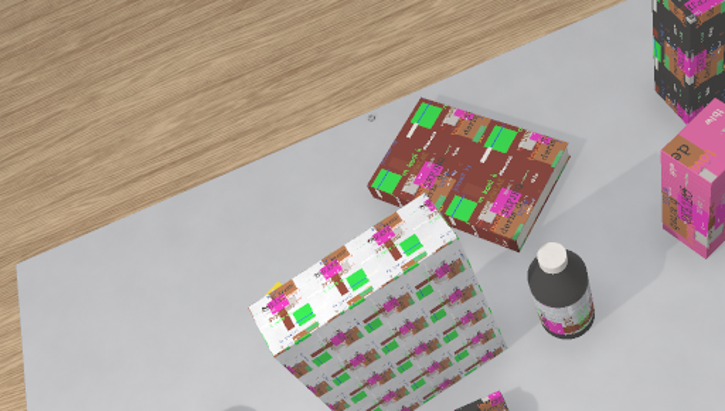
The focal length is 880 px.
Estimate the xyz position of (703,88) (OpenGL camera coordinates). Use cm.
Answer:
(40.9, 14.0, -105.0)

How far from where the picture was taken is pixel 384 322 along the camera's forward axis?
843 mm

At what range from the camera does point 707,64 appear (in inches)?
39.95

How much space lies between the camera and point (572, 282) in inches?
36.02

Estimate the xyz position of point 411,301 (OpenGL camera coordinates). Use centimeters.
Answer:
(4.7, -9.1, -83.8)

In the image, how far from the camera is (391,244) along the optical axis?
81.2 centimetres

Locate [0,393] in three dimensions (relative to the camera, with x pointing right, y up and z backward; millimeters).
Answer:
(-812, -422, -2012)

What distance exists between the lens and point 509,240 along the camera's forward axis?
3.504 feet

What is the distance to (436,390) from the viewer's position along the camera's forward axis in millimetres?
1015

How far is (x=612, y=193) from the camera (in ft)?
3.567

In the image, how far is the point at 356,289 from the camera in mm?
799

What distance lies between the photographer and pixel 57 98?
2.445 metres
